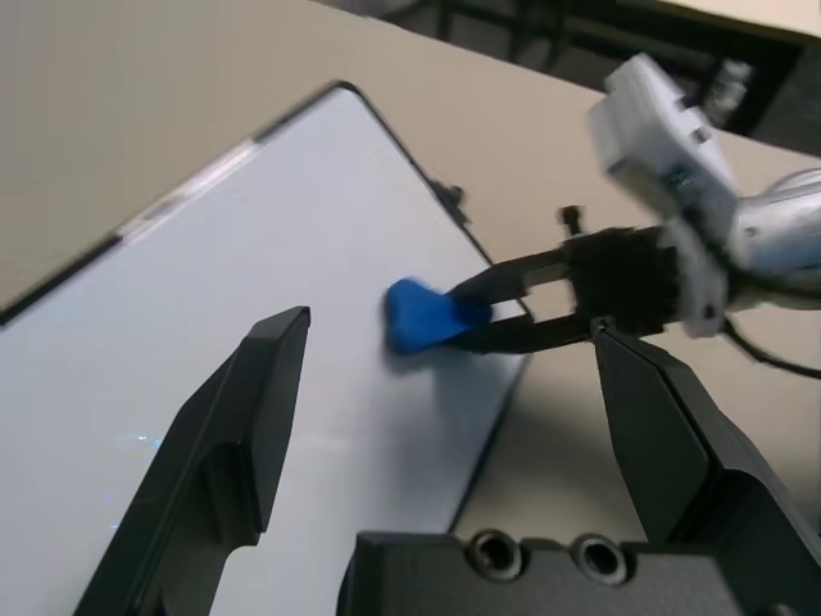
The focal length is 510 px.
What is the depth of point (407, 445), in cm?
30.4
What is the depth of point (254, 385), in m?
0.088
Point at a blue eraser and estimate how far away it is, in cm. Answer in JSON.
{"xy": [426, 317], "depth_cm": 29.9}
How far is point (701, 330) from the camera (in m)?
0.242
